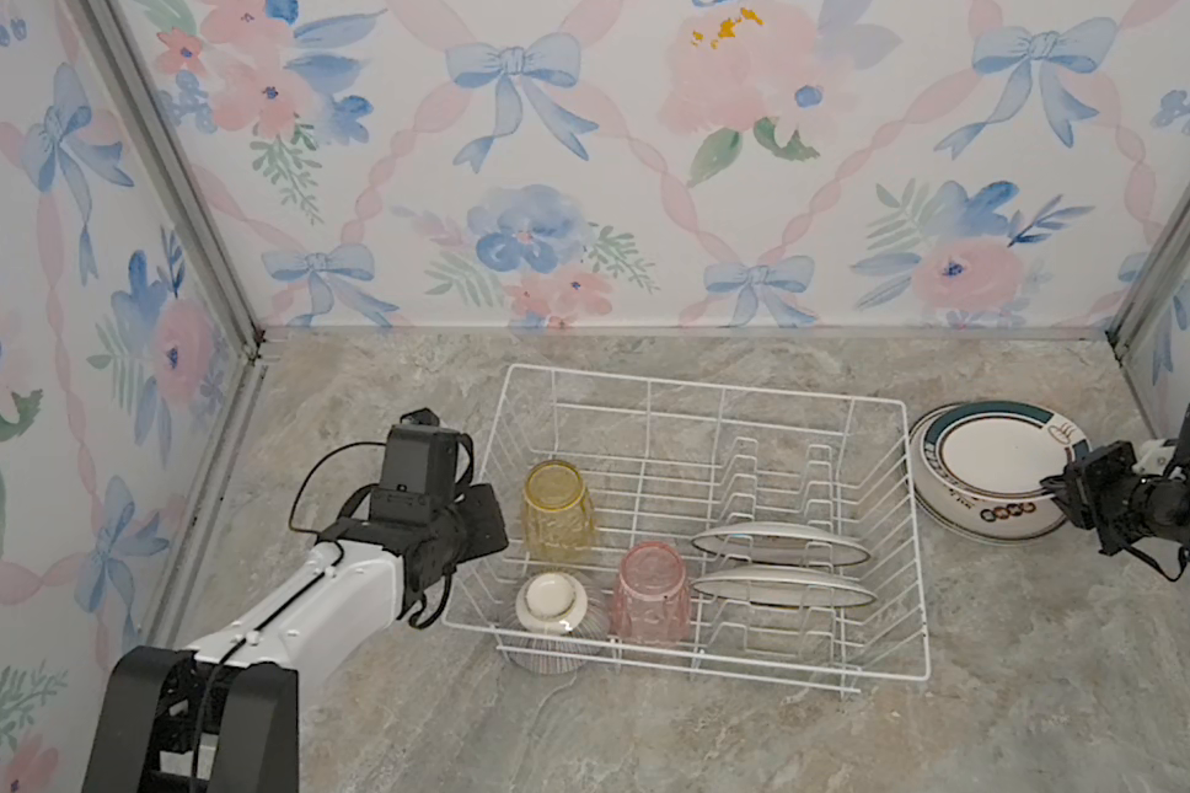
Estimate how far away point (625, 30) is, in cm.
95.3
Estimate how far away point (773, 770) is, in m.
0.871
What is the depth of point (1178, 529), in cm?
77.1
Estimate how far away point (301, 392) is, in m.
1.172
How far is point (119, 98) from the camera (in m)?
0.959
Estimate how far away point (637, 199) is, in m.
1.105
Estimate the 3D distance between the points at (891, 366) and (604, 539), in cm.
45.4
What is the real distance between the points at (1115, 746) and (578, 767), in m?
0.519
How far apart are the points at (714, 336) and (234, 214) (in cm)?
62.1
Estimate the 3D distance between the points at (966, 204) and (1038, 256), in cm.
13.3
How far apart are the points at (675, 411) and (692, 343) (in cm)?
12.3
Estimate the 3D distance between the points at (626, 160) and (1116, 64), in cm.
53.4
